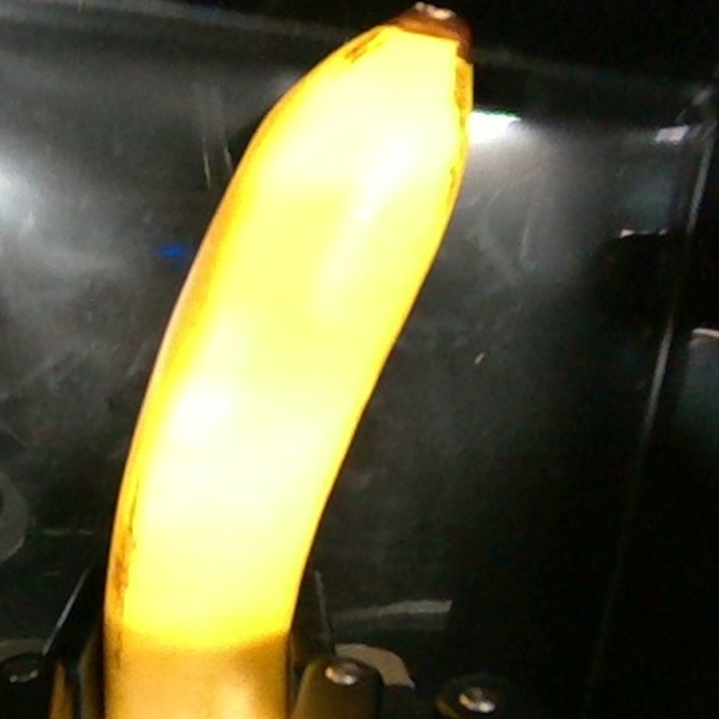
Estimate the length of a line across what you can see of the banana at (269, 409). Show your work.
Physical span ≈ 3.4 cm
Opposite edges: (153, 372), (351, 435)
Span in pixels = √((351 - 153)² + (435 - 372)²) = 208 px
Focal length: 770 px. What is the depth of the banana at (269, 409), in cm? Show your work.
Depth = focal length · physical span / span in pixels = 770 · 3.4 / 208 = 12.6 cm
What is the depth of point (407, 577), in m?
0.180
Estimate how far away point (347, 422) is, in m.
0.124
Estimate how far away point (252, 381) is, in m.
0.118
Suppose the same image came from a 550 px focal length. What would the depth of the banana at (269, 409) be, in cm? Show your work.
Depth = focal length · physical span / span in pixels = 550 · 3.4 / 208 = 9.0 cm
